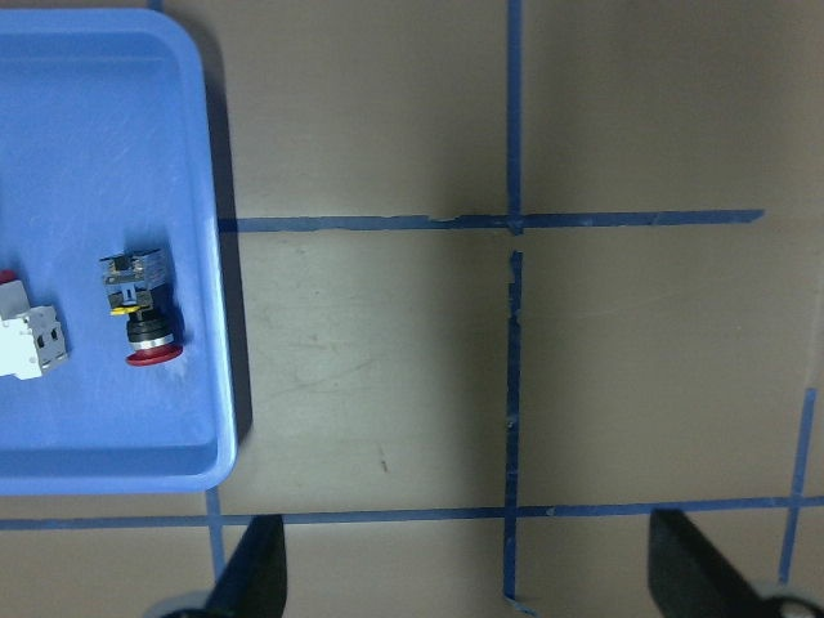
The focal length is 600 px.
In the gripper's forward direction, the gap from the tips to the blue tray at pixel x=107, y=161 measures 11in.
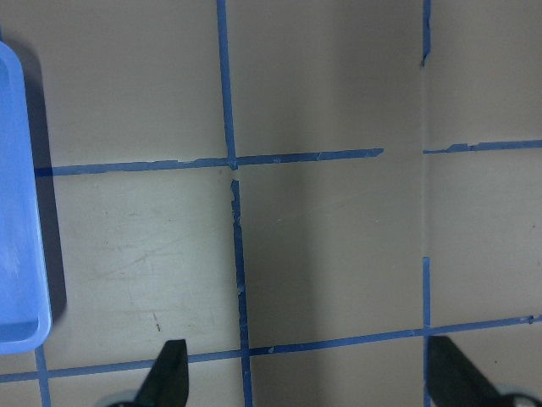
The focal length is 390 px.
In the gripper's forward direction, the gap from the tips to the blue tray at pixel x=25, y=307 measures 11in.
